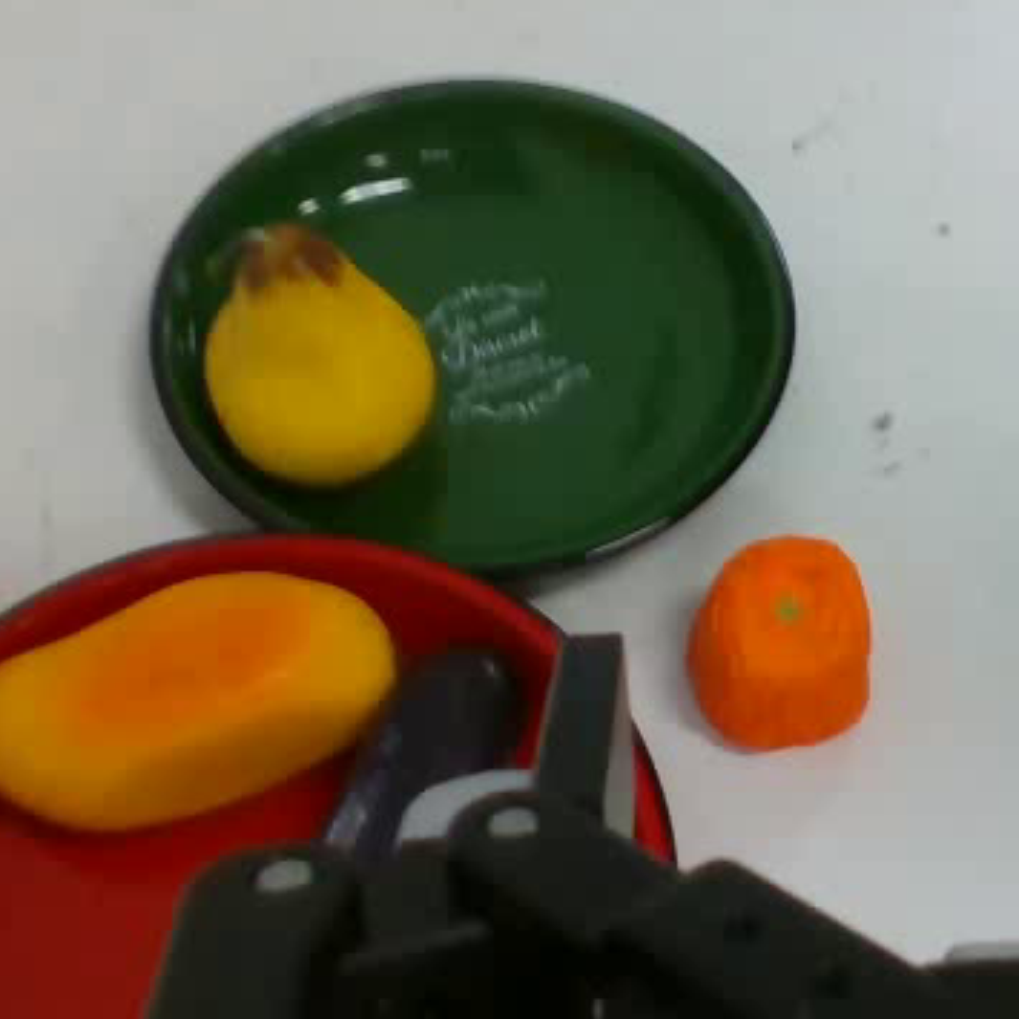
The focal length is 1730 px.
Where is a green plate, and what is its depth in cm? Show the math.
Pixel: (592, 276)
Edges: (170, 253), (780, 388)
Apparent size = √((780 − 170)² + (388 − 253)²) = 625 px
True size ≈ 21.8 cm
Distance = focal length × true size / apparent size = 1730 × 21.8 / 625 = 60.3 cm
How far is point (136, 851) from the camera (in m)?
0.513
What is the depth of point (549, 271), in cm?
64.5
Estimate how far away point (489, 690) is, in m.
0.505
